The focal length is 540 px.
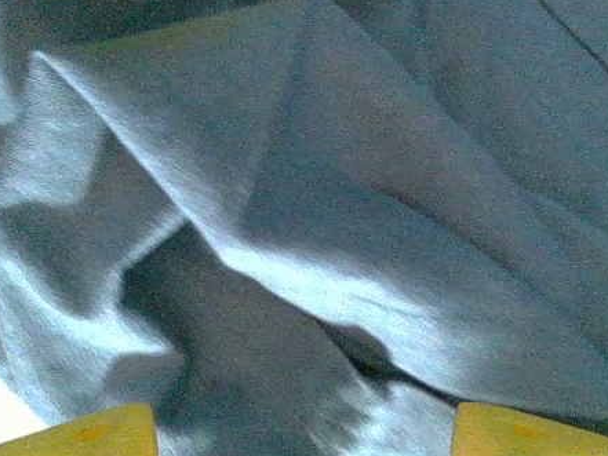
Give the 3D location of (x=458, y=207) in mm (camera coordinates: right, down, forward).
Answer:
(39, -5, 137)

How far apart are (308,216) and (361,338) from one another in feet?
0.117

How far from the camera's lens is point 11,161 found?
122 millimetres

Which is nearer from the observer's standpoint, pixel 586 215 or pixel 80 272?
pixel 80 272

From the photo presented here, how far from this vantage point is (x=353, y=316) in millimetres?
132

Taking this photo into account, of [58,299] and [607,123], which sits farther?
[607,123]

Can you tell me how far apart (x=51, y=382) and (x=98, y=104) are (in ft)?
0.240

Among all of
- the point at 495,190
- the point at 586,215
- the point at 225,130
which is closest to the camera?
the point at 225,130

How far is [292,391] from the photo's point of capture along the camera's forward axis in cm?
14.4

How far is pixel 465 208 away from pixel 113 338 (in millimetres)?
94

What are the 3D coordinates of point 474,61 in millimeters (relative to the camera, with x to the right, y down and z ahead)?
(64, -63, 203)

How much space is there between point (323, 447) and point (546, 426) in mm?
73

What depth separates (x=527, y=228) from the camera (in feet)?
0.462

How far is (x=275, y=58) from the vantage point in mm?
129

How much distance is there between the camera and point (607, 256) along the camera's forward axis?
172 millimetres

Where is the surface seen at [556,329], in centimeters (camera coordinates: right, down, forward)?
(5.9, 2.4, 12.6)

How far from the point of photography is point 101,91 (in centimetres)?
11.3

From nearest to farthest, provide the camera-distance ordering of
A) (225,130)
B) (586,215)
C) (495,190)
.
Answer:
(225,130) < (495,190) < (586,215)

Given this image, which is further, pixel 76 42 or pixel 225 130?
pixel 76 42

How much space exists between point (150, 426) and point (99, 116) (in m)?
0.069

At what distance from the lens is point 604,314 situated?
16.9 cm

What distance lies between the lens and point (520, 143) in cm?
20.4
